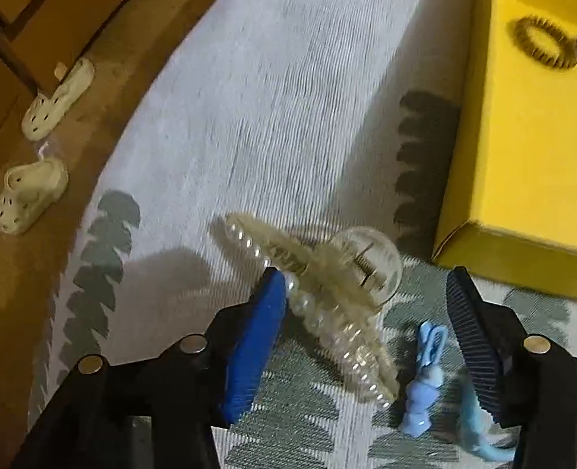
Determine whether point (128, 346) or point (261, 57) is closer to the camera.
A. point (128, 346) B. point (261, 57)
A
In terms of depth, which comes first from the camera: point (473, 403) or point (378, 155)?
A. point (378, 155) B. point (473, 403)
B
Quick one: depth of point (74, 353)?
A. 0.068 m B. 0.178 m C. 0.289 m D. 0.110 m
B
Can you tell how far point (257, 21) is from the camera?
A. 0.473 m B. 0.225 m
B
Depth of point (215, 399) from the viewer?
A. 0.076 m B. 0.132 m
A
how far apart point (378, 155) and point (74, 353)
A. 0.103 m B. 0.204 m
B
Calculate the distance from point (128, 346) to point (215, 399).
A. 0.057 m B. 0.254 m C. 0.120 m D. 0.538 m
C
